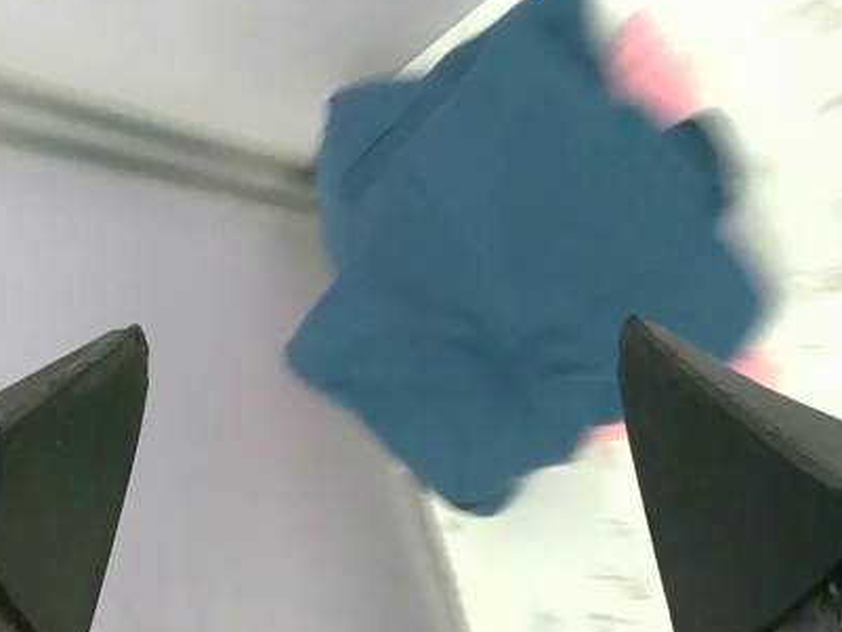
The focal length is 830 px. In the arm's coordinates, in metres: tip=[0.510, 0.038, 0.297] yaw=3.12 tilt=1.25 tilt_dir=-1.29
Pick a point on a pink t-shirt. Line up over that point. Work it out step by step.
Pink t-shirt: pixel (654, 68)
Going straight down, the gripper lands at: (814, 402)
Offset right in the image ≈ -0.051 m
Offset up in the image ≈ 0.167 m
Image right, in the arm's axes = (cos(yaw), sin(yaw)) = (cos(3.12), sin(3.12)) = (-1.000, 0.022)
Image up, in the arm's axes = (-sin(yaw), cos(yaw)) = (-0.022, -1.000)
Move = offset right × image right + offset up × image up = -0.051 × (-1.000, 0.022) + 0.167 × (-0.022, -1.000) = (0.047, -0.168) m
Goal = tip + move = (0.510, 0.038) + (0.047, -0.168) = (0.557, -0.130) m
Length of the move = √(0.047² + (-0.168)²) = 0.174 m
Lined up before moving (within 0.02 m)? 0.174 ≥ 0.02, so no
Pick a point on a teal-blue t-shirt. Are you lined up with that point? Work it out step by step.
Teal-blue t-shirt: pixel (523, 261)
Going straight down, the gripper lands at: (814, 402)
Offset right in the image ≈ -0.093 m
Offset up in the image ≈ 0.064 m
Image right, in the arm's axes = (cos(yaw), sin(yaw)) = (cos(3.12), sin(3.12)) = (-1.000, 0.022)
Image up, in the arm's axes = (-sin(yaw), cos(yaw)) = (-0.022, -1.000)
Move = offset right × image right + offset up × image up = -0.093 × (-1.000, 0.022) + 0.064 × (-0.022, -1.000) = (0.092, -0.066) m
Goal = tip + move = (0.510, 0.038) + (0.092, -0.066) = (0.602, -0.028) m
Length of the move = √(0.092² + (-0.066)²) = 0.113 m
Lined up (within 0.02 m)? 0.113 ≥ 0.02, so no
